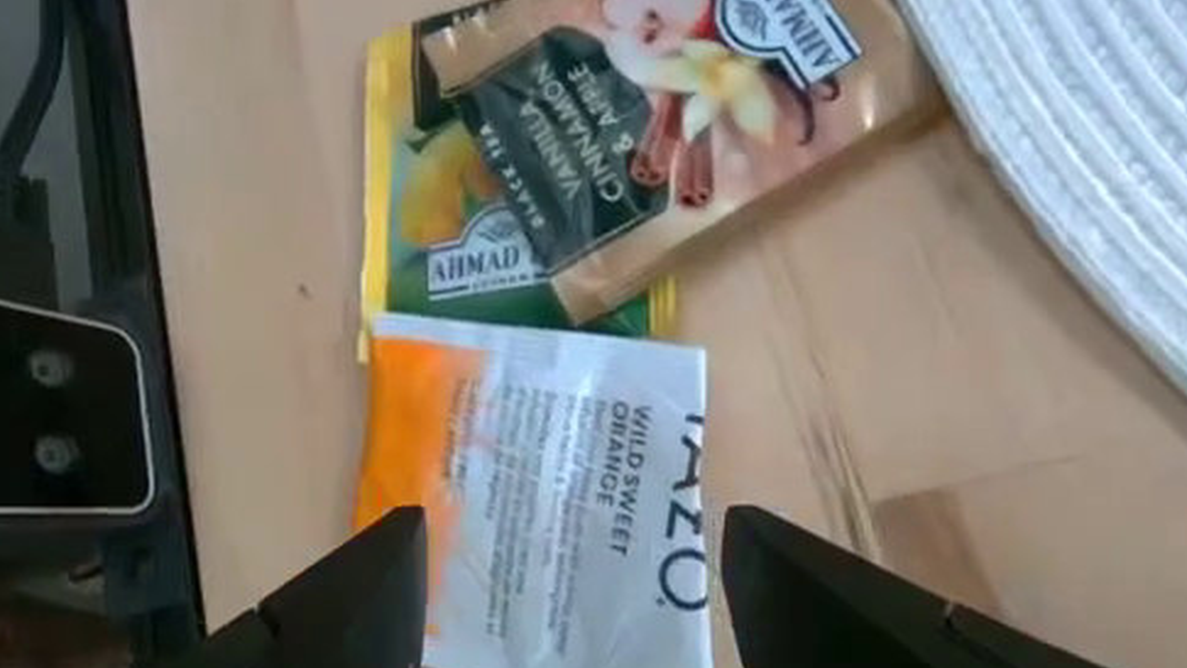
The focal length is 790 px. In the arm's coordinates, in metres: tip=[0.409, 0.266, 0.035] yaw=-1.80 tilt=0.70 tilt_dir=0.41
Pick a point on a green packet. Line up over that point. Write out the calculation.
Green packet: at (500, 216)
Going straight down, the gripper lands at: (657, 536)
Error right in the image ≈ -0.026 m
Error up in the image ≈ 0.061 m
Image right, in the arm's axes = (cos(yaw), sin(yaw)) = (cos(-1.80), sin(-1.80)) = (-0.227, -0.974)
Image up, in the arm's axes = (-sin(yaw), cos(yaw)) = (0.974, -0.227)
Move = error right · image right + error up · image up = -0.026 · (-0.227, -0.974) + 0.061 · (0.974, -0.227) = (0.065, 0.011) m
Goal = tip + move = (0.409, 0.266) + (0.065, 0.011) = (0.474, 0.277) m
Length of the move = √(0.065² + 0.011²) = 0.066 m
Lined up before moving (within 0.02 m)? 0.066 ≥ 0.02, so no
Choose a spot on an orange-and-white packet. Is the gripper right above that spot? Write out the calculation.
Orange-and-white packet: at (549, 541)
Going straight down, the gripper lands at: (657, 536)
Error right in the image ≈ -0.020 m
Error up in the image ≈ -0.001 m
Image right, in the arm's axes = (cos(yaw), sin(yaw)) = (cos(-1.80), sin(-1.80)) = (-0.227, -0.974)
Image up, in the arm's axes = (-sin(yaw), cos(yaw)) = (0.974, -0.227)
Move = error right · image right + error up · image up = -0.020 · (-0.227, -0.974) + (-0.001) · (0.974, -0.227) = (0.004, 0.020) m
Goal = tip + move = (0.409, 0.266) + (0.004, 0.020) = (0.413, 0.286) m
Length of the move = √(0.004² + 0.020²) = 0.02040 m
Lined up (within 0.02 m)? 0.02040 ≥ 0.02, so no
